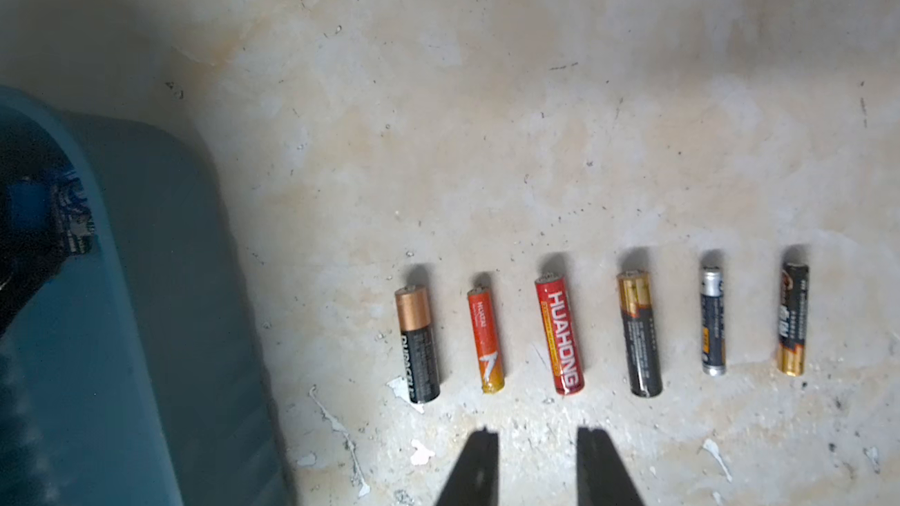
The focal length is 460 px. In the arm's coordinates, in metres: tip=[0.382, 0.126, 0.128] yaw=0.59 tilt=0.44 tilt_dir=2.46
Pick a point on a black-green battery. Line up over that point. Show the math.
Black-green battery: pixel (712, 275)
Going straight down, the gripper lands at: (560, 310)
Gap right in the picture ~ 0.063 m
Gap up in the picture ~ 0.015 m
Picture right, in the arm's axes = (cos(yaw), sin(yaw)) = (cos(0.59), sin(0.59)) = (0.831, 0.556)
Picture up, in the arm's axes = (-sin(yaw), cos(yaw)) = (-0.556, 0.831)
Move = gap right * picture right + gap up * picture up = 0.063 * (0.831, 0.556) + 0.015 * (-0.556, 0.831) = (0.044, 0.047) m
Target = tip + move = (0.382, 0.126) + (0.044, 0.047) = (0.426, 0.173) m
Distance to move = sqrt(0.044**2 + 0.047**2) = 0.064 m
Lined up before moving (within 0.02 m)? 0.064 >= 0.02, so no
